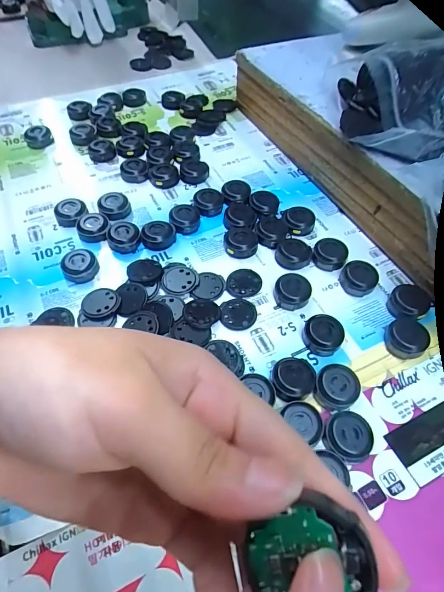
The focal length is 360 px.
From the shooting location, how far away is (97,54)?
1.906ft

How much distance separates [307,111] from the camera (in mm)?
352

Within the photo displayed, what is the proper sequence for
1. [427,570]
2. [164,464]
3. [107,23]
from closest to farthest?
[164,464], [427,570], [107,23]

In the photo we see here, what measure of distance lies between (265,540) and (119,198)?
1.074 ft

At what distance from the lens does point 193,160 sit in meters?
0.392

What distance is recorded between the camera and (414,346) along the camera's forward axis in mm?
259

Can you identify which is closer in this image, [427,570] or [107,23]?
[427,570]

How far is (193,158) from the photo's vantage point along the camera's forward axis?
39.6cm

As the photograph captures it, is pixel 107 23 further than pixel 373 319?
Yes

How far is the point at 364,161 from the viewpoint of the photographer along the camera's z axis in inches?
12.18

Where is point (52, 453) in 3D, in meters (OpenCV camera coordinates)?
(-0.042, 0.039, 0.089)

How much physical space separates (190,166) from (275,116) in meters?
0.119

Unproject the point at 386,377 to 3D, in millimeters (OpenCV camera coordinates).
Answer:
(119, 59, 260)

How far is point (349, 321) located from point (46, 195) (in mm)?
323

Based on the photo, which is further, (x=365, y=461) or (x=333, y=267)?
(x=333, y=267)

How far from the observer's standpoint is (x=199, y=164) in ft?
1.271

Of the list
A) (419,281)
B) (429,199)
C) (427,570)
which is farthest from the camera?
(419,281)

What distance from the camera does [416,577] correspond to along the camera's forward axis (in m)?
0.195

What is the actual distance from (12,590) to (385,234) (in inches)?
14.01

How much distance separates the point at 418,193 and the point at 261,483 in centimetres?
25.7

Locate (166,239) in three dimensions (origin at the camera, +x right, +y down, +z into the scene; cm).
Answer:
(-5.0, -5.1, 32.5)

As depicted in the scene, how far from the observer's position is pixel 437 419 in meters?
0.243

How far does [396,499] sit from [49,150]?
47.1 centimetres
